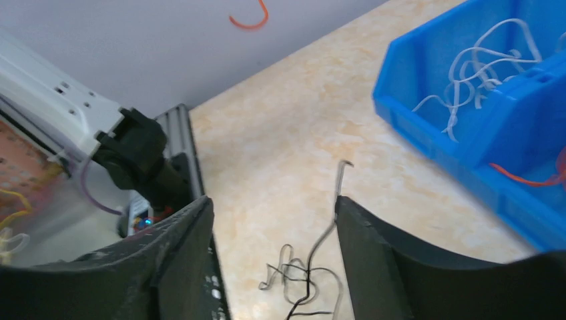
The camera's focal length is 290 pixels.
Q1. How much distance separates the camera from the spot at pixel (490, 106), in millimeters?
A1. 234 mm

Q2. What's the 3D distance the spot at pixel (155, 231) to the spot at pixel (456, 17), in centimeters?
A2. 39.6 cm

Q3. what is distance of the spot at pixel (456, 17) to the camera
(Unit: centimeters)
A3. 33.6 cm

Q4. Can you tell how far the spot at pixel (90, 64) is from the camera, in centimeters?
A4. 59.6 cm

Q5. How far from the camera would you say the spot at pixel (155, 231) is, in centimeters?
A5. 9.6 cm

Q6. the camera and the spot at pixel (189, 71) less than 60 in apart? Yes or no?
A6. yes

